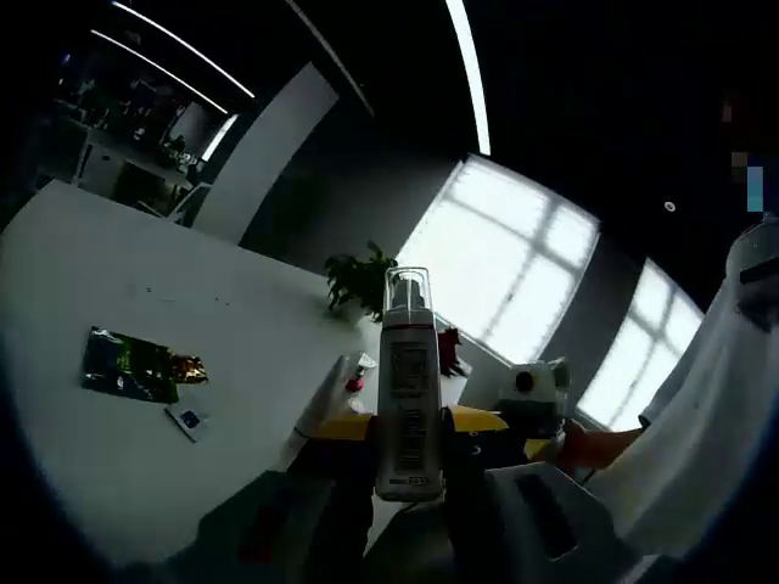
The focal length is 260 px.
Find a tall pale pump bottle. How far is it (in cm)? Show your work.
Location: (408, 389)
Opposite edges: (379, 384), (440, 384)
Size in pixels = 440 - 379 = 61 px
Physical size ≈ 2.7 cm
Distance from the camera = focal length · physical size / size in pixels = 260 · 2.7 / 61 = 11.5 cm
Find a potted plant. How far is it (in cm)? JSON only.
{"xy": [359, 280], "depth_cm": 108.0}
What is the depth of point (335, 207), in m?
3.013
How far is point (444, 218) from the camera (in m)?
2.662
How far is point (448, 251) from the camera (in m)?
2.595
